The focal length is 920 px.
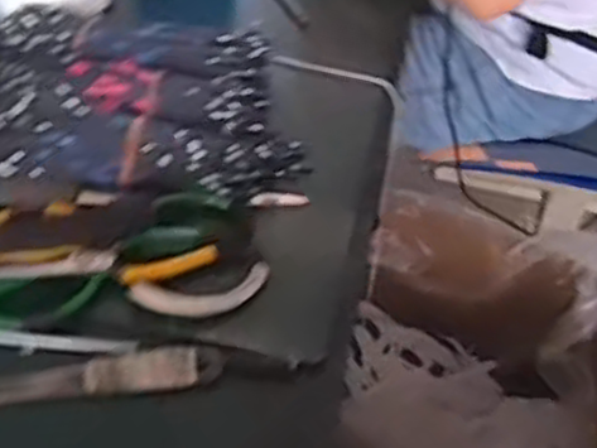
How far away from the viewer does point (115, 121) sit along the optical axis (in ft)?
2.264

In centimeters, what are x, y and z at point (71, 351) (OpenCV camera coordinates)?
(-14.1, 7.9, 59.4)

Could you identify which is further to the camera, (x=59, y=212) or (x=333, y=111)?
(x=333, y=111)

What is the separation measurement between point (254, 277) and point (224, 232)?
42mm

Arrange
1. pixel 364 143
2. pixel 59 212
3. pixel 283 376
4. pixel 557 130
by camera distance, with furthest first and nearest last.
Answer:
1. pixel 557 130
2. pixel 364 143
3. pixel 59 212
4. pixel 283 376

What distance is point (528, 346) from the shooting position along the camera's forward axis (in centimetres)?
115.7

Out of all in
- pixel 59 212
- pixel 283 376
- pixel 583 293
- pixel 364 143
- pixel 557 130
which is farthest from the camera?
pixel 557 130

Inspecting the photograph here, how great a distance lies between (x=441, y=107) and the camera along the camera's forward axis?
1.128 metres

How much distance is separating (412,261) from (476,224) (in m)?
0.094

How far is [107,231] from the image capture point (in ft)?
2.103

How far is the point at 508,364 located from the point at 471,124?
320 millimetres

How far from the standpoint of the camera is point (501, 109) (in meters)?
1.128

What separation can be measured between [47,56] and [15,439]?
1.040 ft

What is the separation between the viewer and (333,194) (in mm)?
677

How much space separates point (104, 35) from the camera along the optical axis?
2.486 feet

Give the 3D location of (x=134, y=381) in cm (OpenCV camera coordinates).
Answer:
(-10.0, 9.6, 58.0)

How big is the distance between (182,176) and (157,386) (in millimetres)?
167

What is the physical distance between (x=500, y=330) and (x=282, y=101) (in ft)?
1.820

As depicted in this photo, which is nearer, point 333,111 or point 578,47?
point 333,111

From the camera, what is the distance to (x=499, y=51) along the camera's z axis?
1.100 meters

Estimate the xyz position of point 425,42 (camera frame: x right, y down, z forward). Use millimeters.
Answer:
(161, -230, 1139)

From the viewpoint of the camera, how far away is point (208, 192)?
2.219 feet

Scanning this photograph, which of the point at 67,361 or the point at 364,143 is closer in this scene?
the point at 67,361
